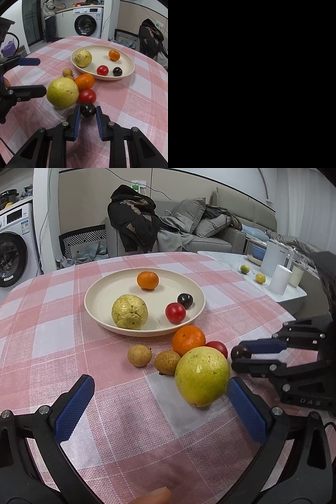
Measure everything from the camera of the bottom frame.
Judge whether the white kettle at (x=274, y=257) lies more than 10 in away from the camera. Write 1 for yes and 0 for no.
1
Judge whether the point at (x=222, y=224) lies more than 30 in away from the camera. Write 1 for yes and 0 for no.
1
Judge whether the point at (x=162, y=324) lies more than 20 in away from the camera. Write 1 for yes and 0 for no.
0
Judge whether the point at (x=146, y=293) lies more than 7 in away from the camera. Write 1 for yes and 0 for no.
1
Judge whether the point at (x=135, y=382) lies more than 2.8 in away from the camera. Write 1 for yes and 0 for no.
1
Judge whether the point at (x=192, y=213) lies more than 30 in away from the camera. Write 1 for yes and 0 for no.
1
